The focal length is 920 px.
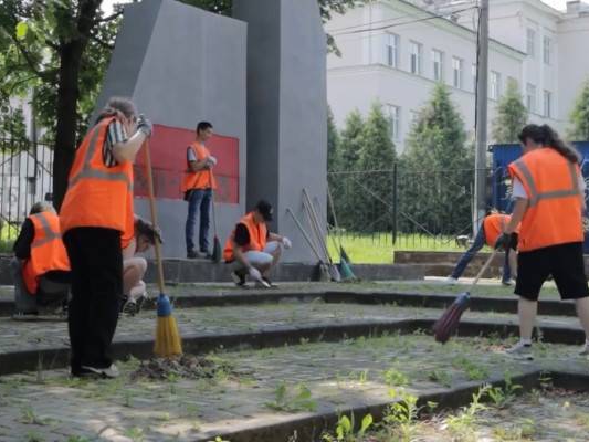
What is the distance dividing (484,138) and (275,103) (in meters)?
8.76

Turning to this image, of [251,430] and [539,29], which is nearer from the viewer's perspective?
[251,430]

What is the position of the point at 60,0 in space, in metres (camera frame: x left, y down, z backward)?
(2.09, -1.97, -8.20)

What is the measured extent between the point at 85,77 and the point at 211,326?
40.9 feet

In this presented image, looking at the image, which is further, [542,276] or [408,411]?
[542,276]

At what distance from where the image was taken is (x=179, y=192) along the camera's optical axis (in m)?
13.0

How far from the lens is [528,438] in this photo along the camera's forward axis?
4.91 meters

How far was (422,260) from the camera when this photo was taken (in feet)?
62.2

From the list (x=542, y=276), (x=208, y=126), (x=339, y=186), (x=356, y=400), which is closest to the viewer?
(x=356, y=400)

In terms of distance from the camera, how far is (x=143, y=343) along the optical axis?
6.72 meters

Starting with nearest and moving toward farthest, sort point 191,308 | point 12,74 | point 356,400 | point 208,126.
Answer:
point 356,400
point 191,308
point 208,126
point 12,74

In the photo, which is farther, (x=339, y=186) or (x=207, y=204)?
(x=339, y=186)

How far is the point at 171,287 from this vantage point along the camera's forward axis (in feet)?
35.7

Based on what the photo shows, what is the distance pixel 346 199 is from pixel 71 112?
10.8 metres

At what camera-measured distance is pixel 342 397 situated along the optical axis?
16.8 ft

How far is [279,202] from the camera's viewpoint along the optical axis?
14452 mm

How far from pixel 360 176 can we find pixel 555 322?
55.3 feet

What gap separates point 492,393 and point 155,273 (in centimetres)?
649

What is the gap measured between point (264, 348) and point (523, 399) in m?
2.36

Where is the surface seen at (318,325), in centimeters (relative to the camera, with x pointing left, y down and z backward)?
(-22, 93, -824)

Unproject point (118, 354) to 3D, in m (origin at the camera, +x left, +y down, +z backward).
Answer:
(1.24, 0.94, -6.51)

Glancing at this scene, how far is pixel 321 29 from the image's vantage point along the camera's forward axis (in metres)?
15.4

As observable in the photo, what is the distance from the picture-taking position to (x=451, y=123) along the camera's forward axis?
35.9 metres
